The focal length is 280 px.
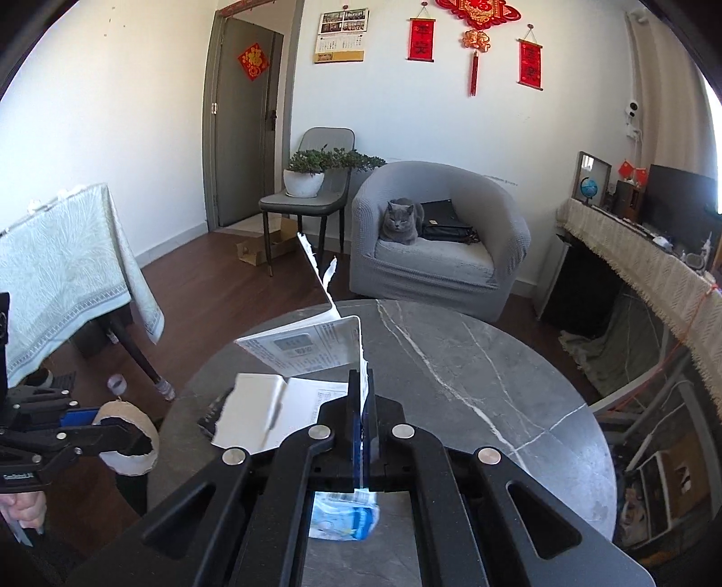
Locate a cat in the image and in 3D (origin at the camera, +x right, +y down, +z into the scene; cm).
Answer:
(400, 221), at (14.6, -30.4, 98.3)

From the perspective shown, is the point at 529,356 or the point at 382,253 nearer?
the point at 529,356

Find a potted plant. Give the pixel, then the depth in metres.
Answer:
(312, 174), 1.268 metres

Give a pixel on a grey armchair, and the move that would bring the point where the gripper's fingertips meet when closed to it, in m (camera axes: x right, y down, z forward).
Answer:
(438,239), offset (0.338, -0.317, 1.020)

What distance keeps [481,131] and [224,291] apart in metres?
1.649

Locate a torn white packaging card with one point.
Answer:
(312, 348)

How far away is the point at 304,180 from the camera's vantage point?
1299mm

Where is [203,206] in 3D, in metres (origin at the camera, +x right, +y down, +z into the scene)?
(-1.350, -0.846, 2.001)

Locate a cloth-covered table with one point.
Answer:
[68, 271]

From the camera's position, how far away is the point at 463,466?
68mm

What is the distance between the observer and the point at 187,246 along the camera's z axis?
186.3 centimetres

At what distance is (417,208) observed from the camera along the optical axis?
1.130m

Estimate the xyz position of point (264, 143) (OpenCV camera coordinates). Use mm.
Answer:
(-955, -1597, 2303)

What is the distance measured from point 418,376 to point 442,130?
4.820 ft

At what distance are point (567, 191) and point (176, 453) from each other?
1.853 meters

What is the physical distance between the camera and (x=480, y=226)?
3.803ft

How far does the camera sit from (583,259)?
1081mm

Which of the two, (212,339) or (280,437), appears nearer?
(280,437)

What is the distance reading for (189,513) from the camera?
0.140 feet

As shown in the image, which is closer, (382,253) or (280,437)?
(280,437)

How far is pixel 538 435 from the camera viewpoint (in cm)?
22.5

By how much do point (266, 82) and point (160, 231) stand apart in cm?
172.1
